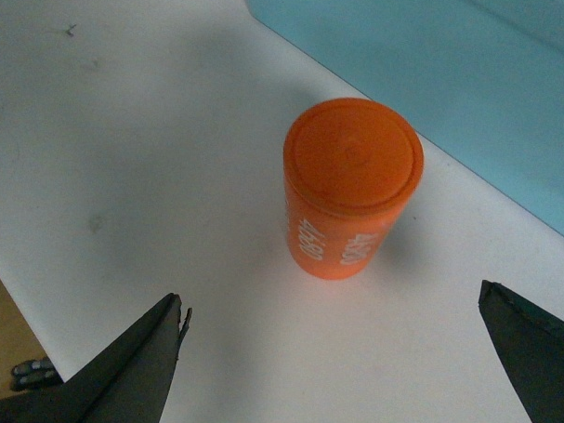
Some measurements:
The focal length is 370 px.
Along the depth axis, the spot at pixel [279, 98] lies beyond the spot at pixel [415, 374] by 6.7cm.
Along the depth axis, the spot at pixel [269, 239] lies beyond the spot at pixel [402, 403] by 3.4cm.
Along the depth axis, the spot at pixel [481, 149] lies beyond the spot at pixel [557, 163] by 2.8cm.
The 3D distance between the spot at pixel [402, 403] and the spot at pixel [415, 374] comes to 1.4cm.
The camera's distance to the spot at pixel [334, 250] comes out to 14.2cm.
